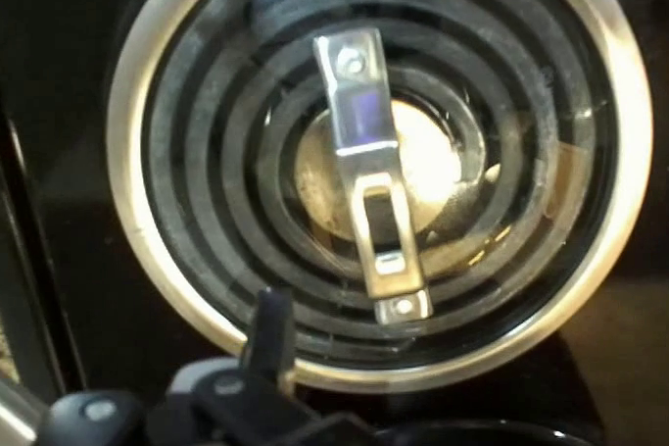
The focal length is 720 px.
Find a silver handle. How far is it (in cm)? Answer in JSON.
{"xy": [350, 50], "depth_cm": 20.7}
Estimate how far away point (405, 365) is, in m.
0.27
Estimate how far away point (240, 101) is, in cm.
23.0
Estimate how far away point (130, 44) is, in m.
0.22
